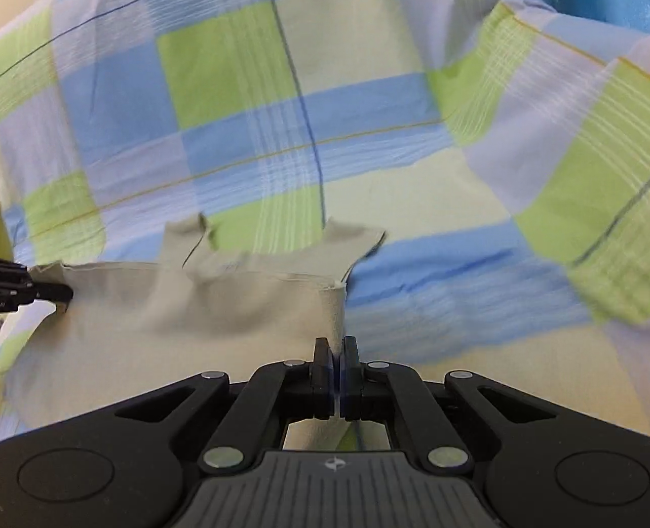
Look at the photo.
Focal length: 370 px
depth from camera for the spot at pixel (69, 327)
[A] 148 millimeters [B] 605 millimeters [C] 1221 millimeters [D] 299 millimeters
D
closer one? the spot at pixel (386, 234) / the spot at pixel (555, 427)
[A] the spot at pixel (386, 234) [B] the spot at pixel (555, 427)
B
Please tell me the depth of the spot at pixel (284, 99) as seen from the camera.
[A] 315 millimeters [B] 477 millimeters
B
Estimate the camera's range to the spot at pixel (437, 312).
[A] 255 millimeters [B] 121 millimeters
A
